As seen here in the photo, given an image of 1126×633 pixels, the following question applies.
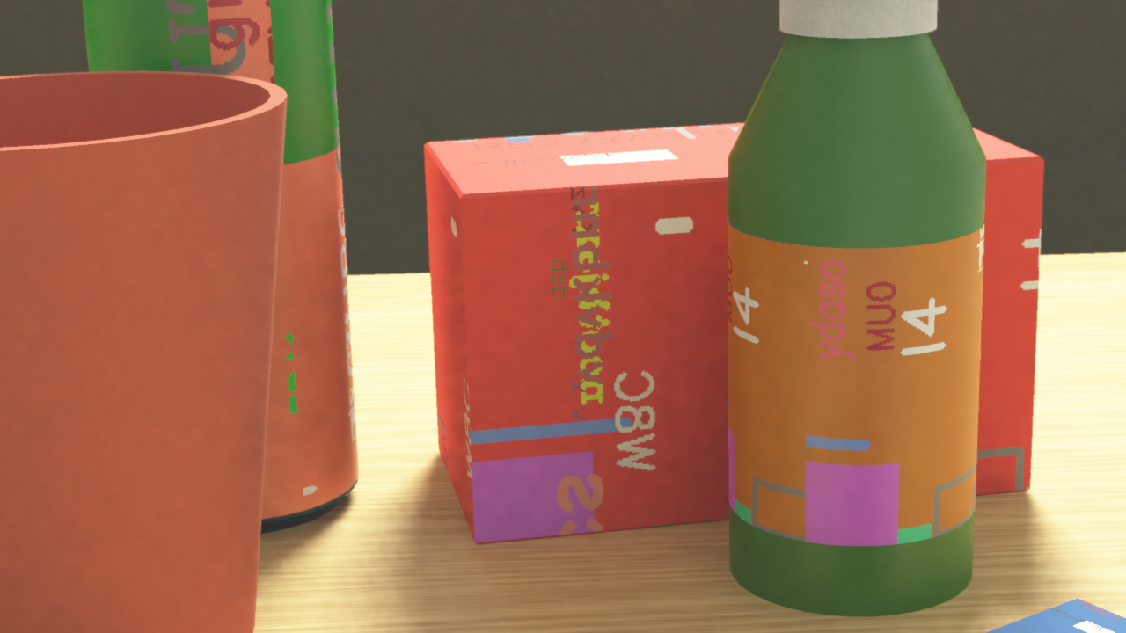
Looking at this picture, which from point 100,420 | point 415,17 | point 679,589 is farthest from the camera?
point 415,17

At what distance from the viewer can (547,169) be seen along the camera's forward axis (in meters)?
0.417

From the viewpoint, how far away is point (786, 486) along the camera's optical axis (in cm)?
37.2

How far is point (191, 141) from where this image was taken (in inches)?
12.50

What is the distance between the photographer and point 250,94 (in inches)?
14.46

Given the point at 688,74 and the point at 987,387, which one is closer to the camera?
the point at 987,387

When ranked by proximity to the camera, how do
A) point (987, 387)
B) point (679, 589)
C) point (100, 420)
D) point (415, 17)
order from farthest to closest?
point (415, 17), point (987, 387), point (679, 589), point (100, 420)

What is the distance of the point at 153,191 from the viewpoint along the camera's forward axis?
0.315 meters

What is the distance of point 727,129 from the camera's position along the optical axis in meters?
0.458

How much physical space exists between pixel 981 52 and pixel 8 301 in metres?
0.615

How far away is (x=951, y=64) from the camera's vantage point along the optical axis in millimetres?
851

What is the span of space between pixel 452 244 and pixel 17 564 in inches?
4.82

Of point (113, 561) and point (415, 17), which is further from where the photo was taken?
point (415, 17)

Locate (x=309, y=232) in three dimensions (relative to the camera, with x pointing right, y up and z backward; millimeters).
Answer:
(-55, 18, -412)

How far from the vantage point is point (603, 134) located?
0.456 metres

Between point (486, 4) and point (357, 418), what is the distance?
37.9cm

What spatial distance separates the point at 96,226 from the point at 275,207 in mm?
43

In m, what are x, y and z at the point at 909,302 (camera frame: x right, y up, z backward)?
(0.065, 0.003, -0.358)

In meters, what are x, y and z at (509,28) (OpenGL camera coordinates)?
(-0.024, 0.128, -0.844)

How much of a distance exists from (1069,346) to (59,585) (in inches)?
12.51

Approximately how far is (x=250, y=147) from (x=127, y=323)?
0.122ft

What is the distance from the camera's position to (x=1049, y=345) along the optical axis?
54.7 cm

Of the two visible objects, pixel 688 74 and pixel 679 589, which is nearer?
pixel 679 589
